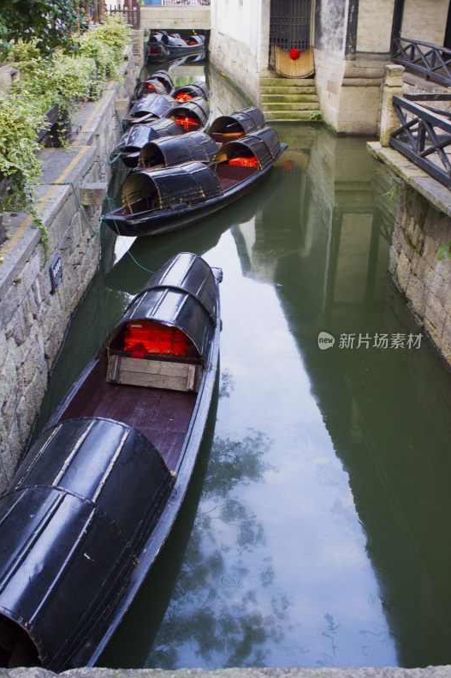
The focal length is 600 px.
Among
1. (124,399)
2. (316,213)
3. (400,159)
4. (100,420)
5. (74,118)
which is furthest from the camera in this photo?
(316,213)

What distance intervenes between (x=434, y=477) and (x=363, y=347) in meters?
2.40

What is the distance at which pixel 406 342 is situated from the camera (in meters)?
7.77

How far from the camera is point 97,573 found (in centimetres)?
357

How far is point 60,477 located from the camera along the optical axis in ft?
12.6

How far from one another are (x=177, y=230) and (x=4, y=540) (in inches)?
314

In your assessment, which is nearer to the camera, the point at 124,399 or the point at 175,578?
the point at 175,578

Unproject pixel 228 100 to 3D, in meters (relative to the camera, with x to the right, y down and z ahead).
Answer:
(0.13, -9.26, 23.21)

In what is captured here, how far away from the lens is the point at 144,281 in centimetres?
965

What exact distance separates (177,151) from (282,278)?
382cm

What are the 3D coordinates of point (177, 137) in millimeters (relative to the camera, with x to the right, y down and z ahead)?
(-977, -4100, 12156)

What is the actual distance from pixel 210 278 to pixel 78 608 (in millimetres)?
4268

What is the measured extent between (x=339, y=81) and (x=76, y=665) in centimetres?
1623

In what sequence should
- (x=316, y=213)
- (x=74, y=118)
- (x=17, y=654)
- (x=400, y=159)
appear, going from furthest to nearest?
(x=316, y=213)
(x=74, y=118)
(x=400, y=159)
(x=17, y=654)

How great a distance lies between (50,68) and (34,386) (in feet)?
18.8

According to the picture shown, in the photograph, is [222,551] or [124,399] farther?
[124,399]

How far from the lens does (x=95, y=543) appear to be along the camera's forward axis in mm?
3608

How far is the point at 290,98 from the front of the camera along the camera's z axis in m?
18.8

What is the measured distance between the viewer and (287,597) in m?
4.56

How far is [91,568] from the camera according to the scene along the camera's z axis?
354 centimetres

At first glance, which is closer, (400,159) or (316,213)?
(400,159)

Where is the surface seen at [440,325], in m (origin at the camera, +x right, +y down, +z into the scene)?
(2.59, -0.16, 7.18)

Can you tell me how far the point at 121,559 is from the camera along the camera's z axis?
12.4ft
